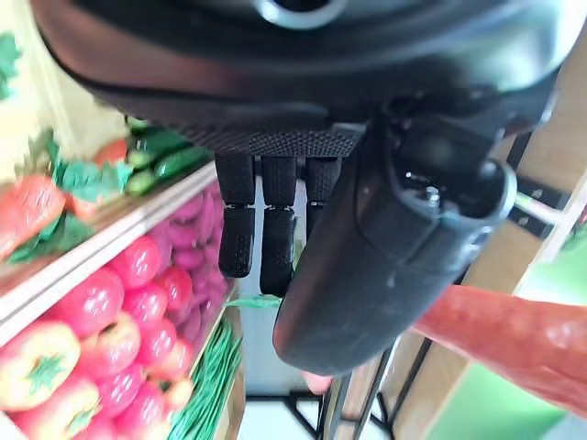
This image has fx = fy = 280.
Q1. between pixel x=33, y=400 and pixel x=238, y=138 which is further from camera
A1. The more distant is pixel x=33, y=400.

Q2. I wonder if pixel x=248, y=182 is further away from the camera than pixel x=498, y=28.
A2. Yes.

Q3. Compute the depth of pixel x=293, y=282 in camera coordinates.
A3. Estimated at 3.5 in.

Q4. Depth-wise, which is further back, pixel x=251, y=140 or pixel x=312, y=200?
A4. Pixel x=312, y=200 lies farther out.

